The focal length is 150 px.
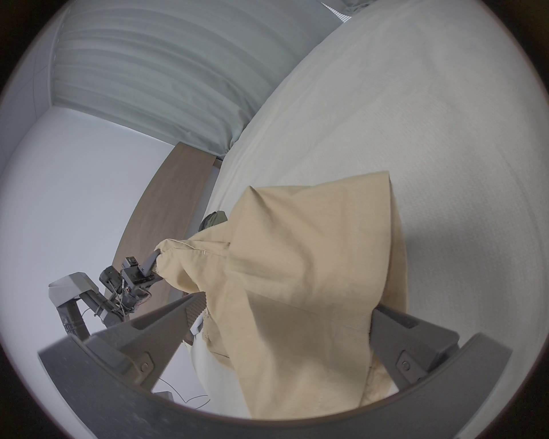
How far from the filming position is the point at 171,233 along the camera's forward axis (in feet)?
2.787

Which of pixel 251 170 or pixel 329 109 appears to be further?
pixel 251 170

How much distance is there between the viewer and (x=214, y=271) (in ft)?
0.743

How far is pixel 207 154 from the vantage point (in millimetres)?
1248

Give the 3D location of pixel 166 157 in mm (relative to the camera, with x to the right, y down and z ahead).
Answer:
(-951, -555, 1072)

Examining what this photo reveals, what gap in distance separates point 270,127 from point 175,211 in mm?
867

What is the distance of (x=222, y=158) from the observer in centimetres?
131.2

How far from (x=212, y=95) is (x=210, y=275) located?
119.4 cm

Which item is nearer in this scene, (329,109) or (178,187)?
(329,109)

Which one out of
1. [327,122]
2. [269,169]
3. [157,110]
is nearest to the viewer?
[327,122]

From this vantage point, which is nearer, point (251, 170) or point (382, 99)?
point (382, 99)

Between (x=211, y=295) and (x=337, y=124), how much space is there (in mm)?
314

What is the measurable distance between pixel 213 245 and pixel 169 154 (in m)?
1.264

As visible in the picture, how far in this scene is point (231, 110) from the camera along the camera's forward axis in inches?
36.63

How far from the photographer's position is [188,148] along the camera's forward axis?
3.769 feet

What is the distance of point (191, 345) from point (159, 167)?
119.6cm

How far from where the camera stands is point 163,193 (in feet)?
2.980

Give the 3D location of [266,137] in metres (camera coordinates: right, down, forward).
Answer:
(-0.024, -0.254, 0.421)

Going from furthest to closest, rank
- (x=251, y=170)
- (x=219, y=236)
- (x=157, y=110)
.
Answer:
(x=157, y=110), (x=251, y=170), (x=219, y=236)

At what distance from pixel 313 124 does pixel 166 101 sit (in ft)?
4.368

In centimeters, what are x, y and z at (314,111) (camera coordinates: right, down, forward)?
(7.5, -20.0, 23.0)

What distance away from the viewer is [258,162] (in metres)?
0.390

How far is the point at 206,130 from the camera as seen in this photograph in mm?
1076
